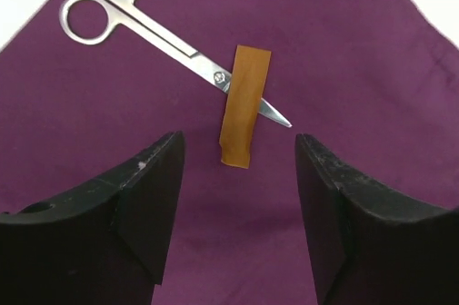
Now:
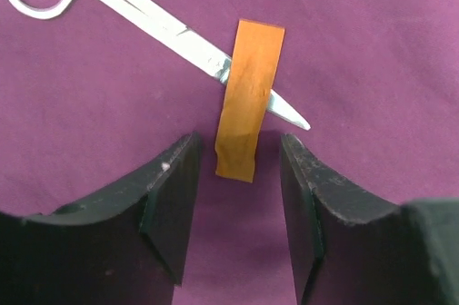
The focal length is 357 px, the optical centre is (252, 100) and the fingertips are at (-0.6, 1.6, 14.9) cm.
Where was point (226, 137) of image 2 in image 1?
[228, 134]
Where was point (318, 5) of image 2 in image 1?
[295, 34]
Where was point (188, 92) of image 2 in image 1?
[198, 99]
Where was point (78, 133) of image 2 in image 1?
[113, 132]
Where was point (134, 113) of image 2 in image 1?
[157, 115]
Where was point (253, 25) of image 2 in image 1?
[247, 49]
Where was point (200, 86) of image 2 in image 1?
[207, 95]
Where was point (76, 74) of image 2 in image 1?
[113, 86]
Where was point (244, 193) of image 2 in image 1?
[242, 177]
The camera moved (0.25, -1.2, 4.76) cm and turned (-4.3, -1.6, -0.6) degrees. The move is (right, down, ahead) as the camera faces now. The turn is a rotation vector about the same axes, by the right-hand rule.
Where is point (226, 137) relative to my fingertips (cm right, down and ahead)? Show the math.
Match in image 1: (228, 134)
Lens distortion: small
With the camera's turn undone = (228, 134) rotated by (4.3, 1.6, 0.6) degrees = (238, 107)
Parallax in y = 107 − 137 = -30 px
Pixels from centre = 107 − 100 = 7 px
Depth = (focal length × move down − pixels from centre × move ahead) ÷ parallax = (357 × (-1.2) − 7 × 4.76) ÷ (-30) = (-428.4 − 33.32) ÷ (-30) = -461.72 ÷ (-30) = 15.4 cm
Right of the camera = (x − centre x) × depth ÷ focal length = (226 − 252) × 15.4 ÷ 357 = -1.1 cm
Down from the camera = (y − centre y) × depth ÷ focal length = (137 − 100) × 15.4 ÷ 357 = 1.6 cm
From the fingertips = (right, down, depth) − fingertips = (-1.1, 1.6, 15.4) − (-0.6, 1.6, 14.9) = (-0.5, 0.0, 0.5) cm
Between the fingers? yes
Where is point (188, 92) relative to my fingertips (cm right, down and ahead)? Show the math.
Match in image 1: (198, 99)
Lens distortion: small
With the camera's turn undone = (198, 99) rotated by (4.3, 1.6, 0.6) degrees = (208, 72)
Parallax in x = 208 − 188 = 20 px
Pixels from centre = 208 − 252 = -44 px
Depth = (focal length × move right − pixels from centre × move ahead) ÷ parallax = (357 × 0.25 − (-44) × 4.76) ÷ 20 = (89.25 − (-209.44)) ÷ 20 = 298.69 ÷ 20 = 14.9 cm
Right of the camera = (x − centre x) × depth ÷ focal length = (188 − 252) × 14.9 ÷ 357 = -2.7 cm
Down from the camera = (y − centre y) × depth ÷ focal length = (92 − 100) × 14.9 ÷ 357 = -0.3 cm
From the fingertips = (right, down, depth) − fingertips = (-2.7, -0.3, 14.9) − (-0.6, 1.6, 14.9) = (-2.1, -1.9, 0.0) cm
Between the fingers? no
